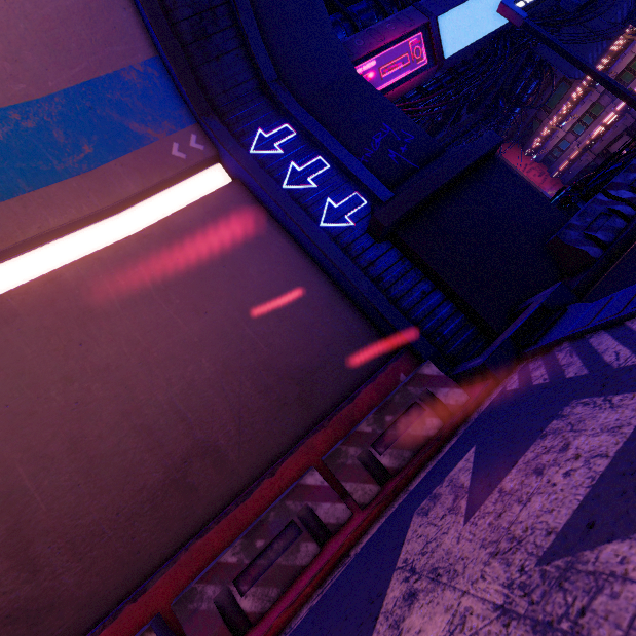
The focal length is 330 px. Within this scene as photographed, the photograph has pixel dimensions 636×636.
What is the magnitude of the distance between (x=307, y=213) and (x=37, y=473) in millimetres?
7491

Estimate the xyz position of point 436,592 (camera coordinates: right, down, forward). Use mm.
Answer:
(906, 2105, 2485)

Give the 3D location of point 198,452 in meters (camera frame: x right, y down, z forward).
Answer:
(-2.32, 2.62, 6.40)

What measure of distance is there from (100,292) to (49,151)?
3.39 m

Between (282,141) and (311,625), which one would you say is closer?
(311,625)

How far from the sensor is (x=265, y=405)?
7.00 meters

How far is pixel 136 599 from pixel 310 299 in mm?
6154

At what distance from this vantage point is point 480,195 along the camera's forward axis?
27.2ft

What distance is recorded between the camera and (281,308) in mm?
7844

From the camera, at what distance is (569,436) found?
286 cm

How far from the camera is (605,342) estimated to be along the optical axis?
3.82 meters

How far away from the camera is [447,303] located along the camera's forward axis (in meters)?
7.62

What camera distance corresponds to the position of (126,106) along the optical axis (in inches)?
318

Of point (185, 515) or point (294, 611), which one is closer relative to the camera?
point (294, 611)

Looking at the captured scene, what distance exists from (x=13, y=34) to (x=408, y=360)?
33.3 ft

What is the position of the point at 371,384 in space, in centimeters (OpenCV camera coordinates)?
(111, 140, 682)

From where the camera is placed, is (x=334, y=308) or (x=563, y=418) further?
(x=334, y=308)

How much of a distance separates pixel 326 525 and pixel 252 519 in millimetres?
1560

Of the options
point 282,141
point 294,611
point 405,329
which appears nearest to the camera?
point 294,611

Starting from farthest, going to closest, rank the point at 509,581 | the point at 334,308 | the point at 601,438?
the point at 334,308
the point at 601,438
the point at 509,581

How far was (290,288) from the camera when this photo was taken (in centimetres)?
807

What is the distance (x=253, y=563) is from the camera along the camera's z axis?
4.51m

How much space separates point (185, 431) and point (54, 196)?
6.08m
